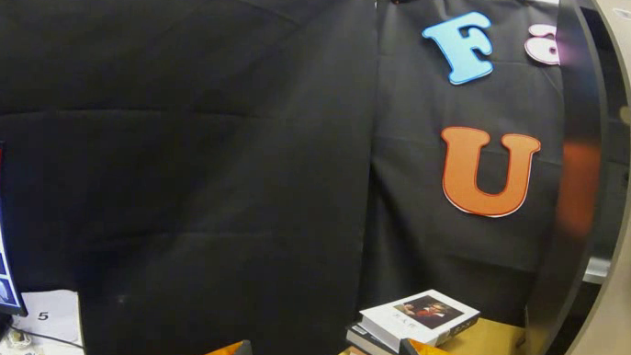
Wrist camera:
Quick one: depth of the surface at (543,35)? approx. 67.3 centimeters
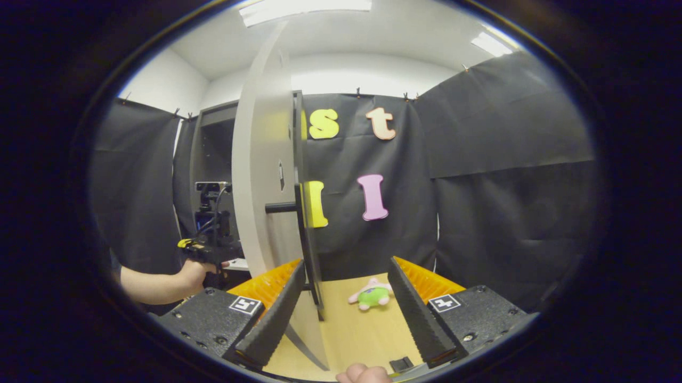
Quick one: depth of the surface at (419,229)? approx. 100.0 centimeters
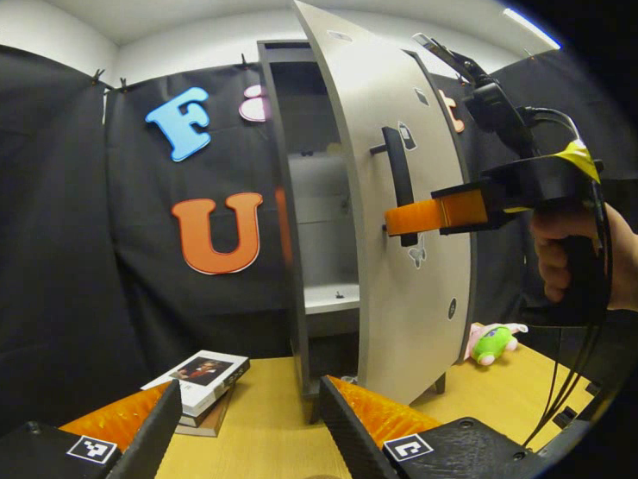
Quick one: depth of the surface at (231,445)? approx. 40.6 centimeters
